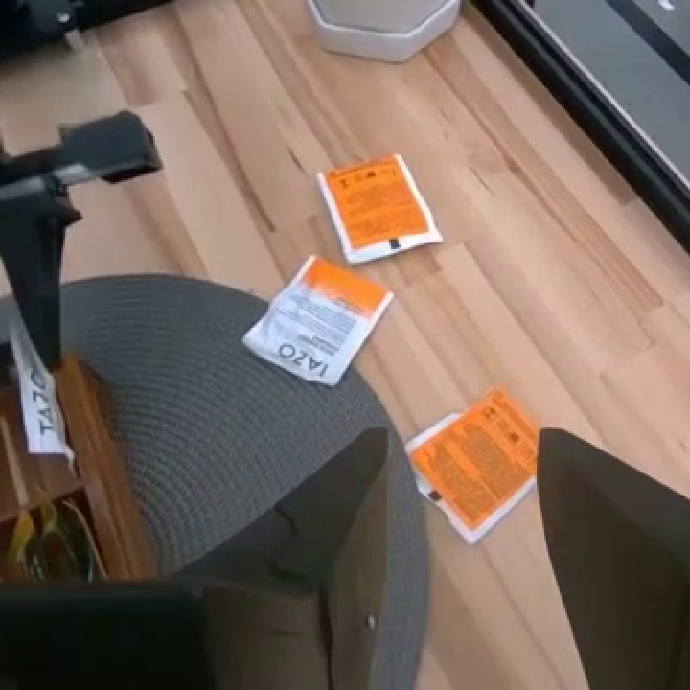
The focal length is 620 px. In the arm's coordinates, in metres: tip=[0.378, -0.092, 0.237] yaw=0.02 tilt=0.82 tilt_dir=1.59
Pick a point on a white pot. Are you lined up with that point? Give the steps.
White pot: at (382, 29)
Going straight down, the gripper lands at: (434, 590)
Gap right in the picture ≈ -0.034 m
Gap up in the picture ≈ 0.395 m
Picture right, in the arm's axes = (cos(yaw), sin(yaw)) = (cos(0.02), sin(0.02)) = (1.000, 0.020)
Picture up, in the arm's axes = (-sin(yaw), cos(yaw)) = (-0.020, 1.000)
Move = gap right × picture right + gap up × picture up = -0.034 × (1.000, 0.020) + 0.395 × (-0.020, 1.000) = (-0.042, 0.394) m
New position = tip + move = (0.378, -0.092) + (-0.042, 0.394) = (0.336, 0.302) m
Length of the move = √((-0.042)² + 0.394²) = 0.396 m
Lined up (within 0.02 m)? 0.396 ≥ 0.02, so no
